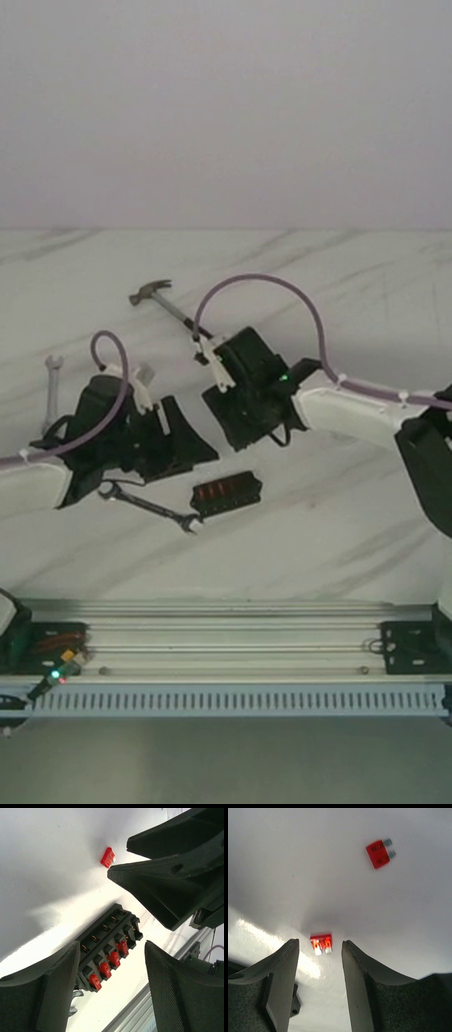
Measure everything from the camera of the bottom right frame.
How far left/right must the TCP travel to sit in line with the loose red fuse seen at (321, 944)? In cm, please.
0.4 cm to the right, approximately.
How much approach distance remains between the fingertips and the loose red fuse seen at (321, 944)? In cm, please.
Around 0.8 cm forward.
